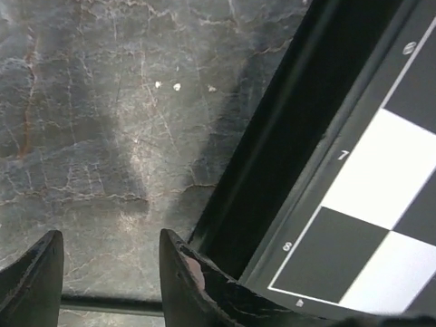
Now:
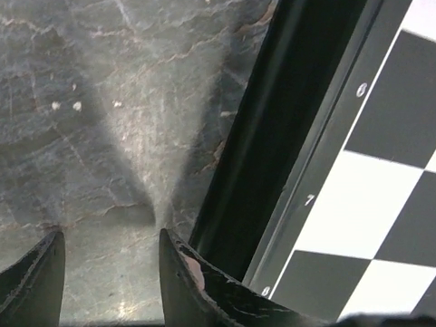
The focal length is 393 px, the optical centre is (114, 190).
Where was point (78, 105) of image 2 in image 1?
[178, 86]
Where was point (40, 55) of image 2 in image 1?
[153, 36]
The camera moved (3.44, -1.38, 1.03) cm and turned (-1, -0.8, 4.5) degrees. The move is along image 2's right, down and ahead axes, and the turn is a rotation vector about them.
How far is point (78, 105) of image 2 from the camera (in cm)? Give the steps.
In image 1: (178, 86)
Lens distortion: small
Corrected for the turn = (178, 86) rotated by (1, 0.8, -4.5) degrees = (175, 73)
Shift in x = 175 - 78 = 97 px
Pixels from centre = 175 - 114 = 61 px
Depth = (focal length * move right - pixels from centre * move ahead) / shift = (393 * 3.44 - 61 * 1.03) / 97 = (1351.92 - 62.83) / 97 = 1289.09 / 97 = 13.3 cm
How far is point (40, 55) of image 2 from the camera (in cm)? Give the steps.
In image 1: (153, 36)
Lens distortion: small
Corrected for the turn = (153, 36) rotated by (1, 0.8, -4.5) degrees = (146, 25)
Shift in x = 146 - 40 = 106 px
Pixels from centre = 146 - 114 = 32 px
Depth = (focal length * move right - pixels from centre * move ahead) / shift = (393 * 3.44 - 32 * 1.03) / 106 = (1351.92 - 32.96) / 106 = 1318.96 / 106 = 12.4 cm
